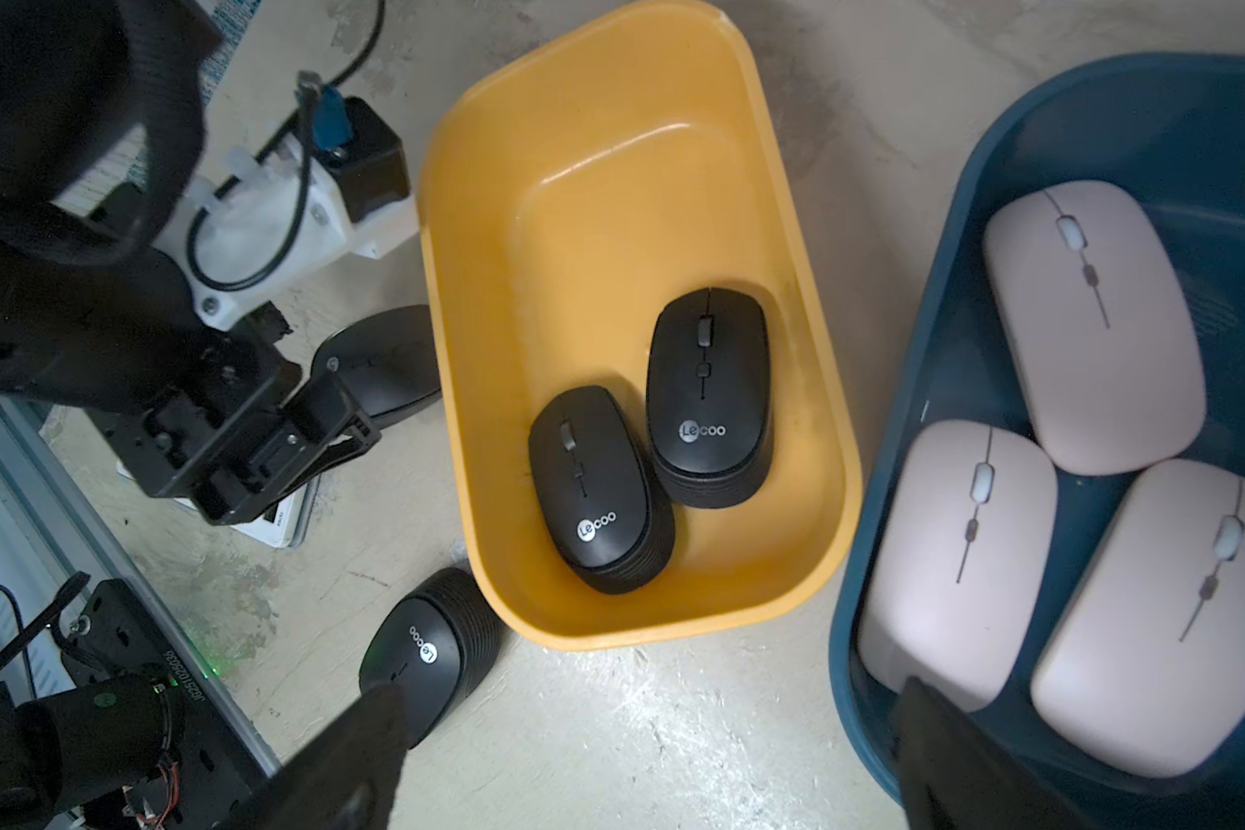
<question>For reaching the black mouse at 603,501, does the yellow plastic bin at 603,196 go up or down in the picture?</question>
<answer>down</answer>
<question>From what you can see, is the black mouse narrow enough to fit between fingers opened to 3 centimeters? Answer yes or no.</question>
<answer>no</answer>
